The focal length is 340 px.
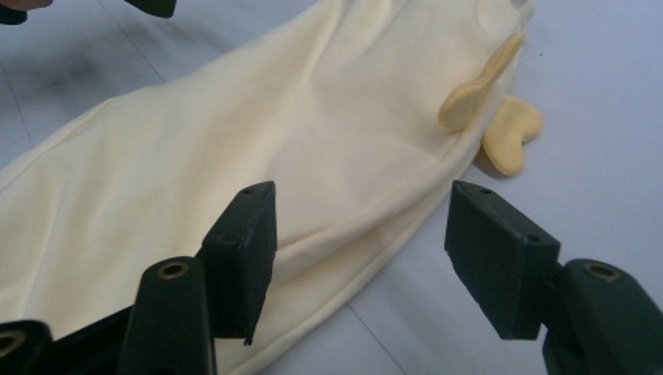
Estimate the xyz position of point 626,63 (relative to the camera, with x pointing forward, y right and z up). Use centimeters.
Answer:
(20.1, 17.6, 7.4)

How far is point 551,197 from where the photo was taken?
161 mm

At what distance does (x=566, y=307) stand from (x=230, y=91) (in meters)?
0.180

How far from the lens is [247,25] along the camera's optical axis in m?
0.270

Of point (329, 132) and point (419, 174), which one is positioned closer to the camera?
point (419, 174)

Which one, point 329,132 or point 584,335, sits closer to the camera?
point 584,335

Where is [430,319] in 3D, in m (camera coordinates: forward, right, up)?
(0.138, 0.041, -0.054)

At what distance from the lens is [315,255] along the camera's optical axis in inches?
5.06

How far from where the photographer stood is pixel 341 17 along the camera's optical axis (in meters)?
0.214

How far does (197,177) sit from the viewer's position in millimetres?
160

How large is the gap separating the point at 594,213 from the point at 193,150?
0.625 ft

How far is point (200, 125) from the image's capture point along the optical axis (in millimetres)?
173

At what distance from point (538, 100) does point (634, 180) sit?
6.2 centimetres

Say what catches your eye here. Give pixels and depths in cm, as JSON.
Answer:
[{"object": "garment", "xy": [235, 141], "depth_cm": 17.4}]

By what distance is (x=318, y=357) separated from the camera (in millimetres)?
134

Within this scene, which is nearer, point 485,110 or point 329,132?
point 485,110

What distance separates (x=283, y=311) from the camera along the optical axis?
134 mm

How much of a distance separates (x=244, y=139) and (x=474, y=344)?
5.48 inches
